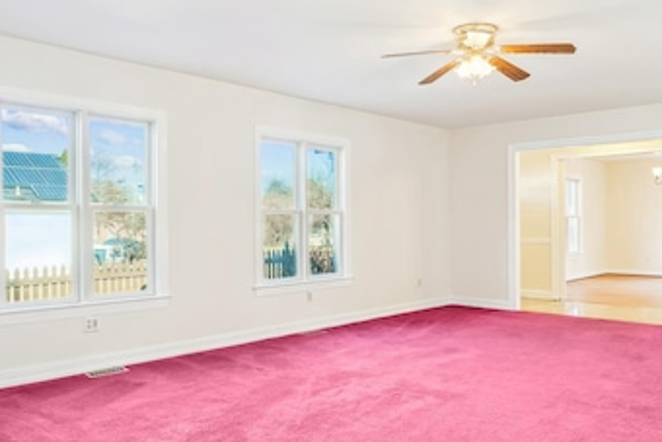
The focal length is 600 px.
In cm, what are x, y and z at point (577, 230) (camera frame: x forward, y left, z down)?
(1221, -515, 21)

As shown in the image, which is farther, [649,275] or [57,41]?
[649,275]

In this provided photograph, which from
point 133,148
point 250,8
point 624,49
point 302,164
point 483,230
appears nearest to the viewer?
point 250,8

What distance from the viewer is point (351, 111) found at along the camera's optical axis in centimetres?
726

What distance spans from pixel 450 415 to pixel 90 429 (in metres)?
2.18

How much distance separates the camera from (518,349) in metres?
5.62

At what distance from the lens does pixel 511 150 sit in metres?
8.04

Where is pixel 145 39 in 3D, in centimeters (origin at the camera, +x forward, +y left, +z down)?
(462, 139, -136)

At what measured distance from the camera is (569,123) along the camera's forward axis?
7444 millimetres

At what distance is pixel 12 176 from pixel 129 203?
94 centimetres

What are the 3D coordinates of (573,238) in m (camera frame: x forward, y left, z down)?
(12.09, -5.02, 0.36)

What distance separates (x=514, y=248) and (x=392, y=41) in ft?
14.7

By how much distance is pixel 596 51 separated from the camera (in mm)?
4663

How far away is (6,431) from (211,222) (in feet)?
8.66

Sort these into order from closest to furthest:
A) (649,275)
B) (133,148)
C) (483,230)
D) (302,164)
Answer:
(133,148), (302,164), (483,230), (649,275)

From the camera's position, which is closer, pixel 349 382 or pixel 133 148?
pixel 349 382

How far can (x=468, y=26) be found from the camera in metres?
4.00

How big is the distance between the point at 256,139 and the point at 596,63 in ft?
10.9

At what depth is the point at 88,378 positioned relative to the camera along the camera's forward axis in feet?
15.6

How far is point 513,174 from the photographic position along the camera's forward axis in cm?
806

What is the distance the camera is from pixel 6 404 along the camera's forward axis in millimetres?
4145

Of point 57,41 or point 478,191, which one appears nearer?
point 57,41

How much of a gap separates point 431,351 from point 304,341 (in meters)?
1.31
